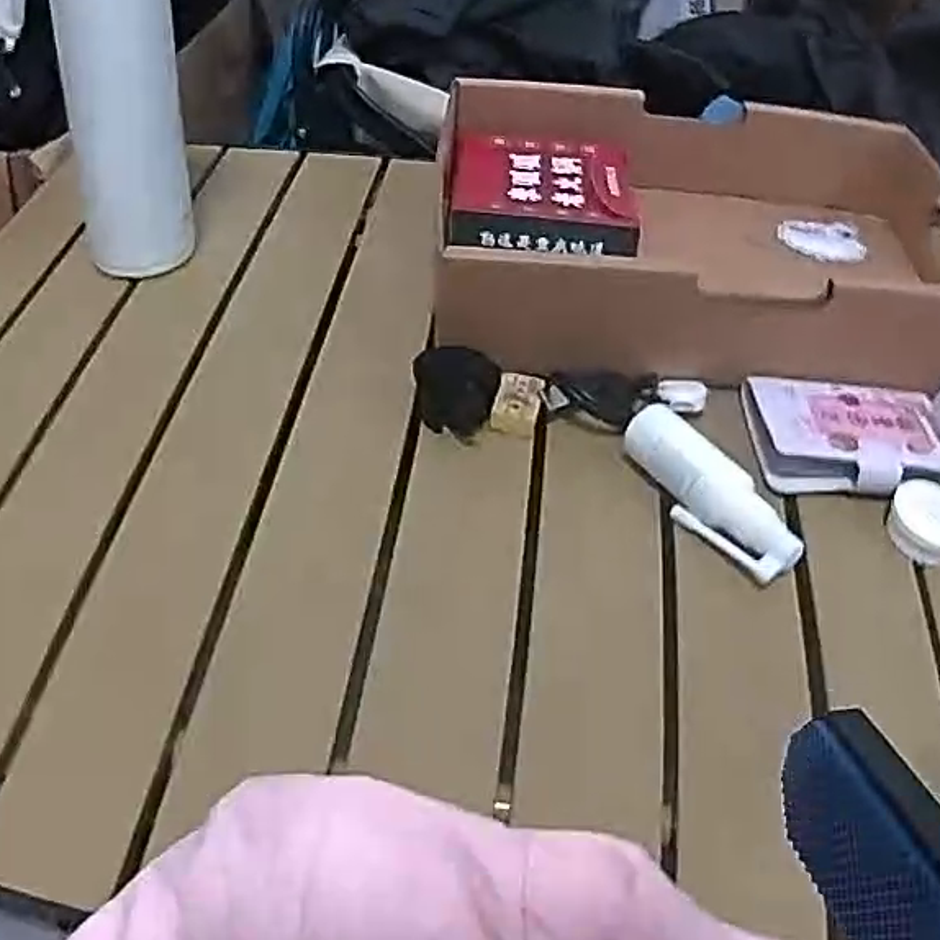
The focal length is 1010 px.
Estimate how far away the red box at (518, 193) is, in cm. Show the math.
Actual size ≈ 10.6 cm
Edge pixels: (451, 189), (636, 201)
Size in pixels = √((636 - 451)² + (201 - 189)²) = 185 px
Depth = focal length · actual size / size in pixels = 1010 · 10.6 / 185 = 57.9 cm
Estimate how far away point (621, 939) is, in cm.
20.6
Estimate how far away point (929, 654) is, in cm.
35.6
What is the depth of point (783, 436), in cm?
42.4
